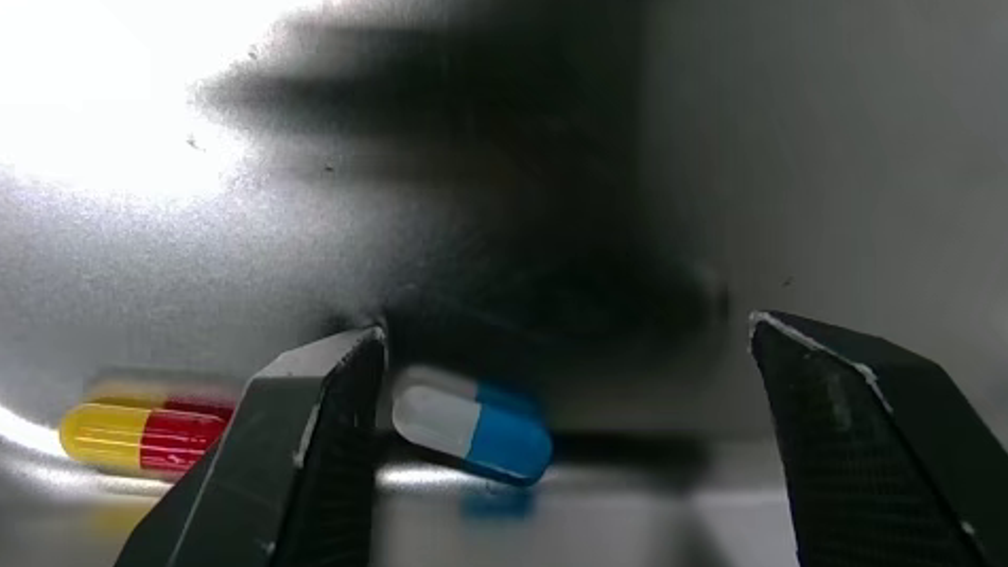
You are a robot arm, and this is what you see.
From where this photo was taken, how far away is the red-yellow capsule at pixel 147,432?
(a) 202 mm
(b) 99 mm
(b) 99 mm
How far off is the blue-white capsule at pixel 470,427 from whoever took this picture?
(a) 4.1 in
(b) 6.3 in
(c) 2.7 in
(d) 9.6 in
(a) 4.1 in
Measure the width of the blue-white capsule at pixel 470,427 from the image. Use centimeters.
1.0 cm
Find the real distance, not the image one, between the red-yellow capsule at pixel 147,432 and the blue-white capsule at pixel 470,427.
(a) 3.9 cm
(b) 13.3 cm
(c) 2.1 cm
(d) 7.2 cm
(a) 3.9 cm
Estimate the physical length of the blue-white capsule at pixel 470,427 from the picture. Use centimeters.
2.1 cm
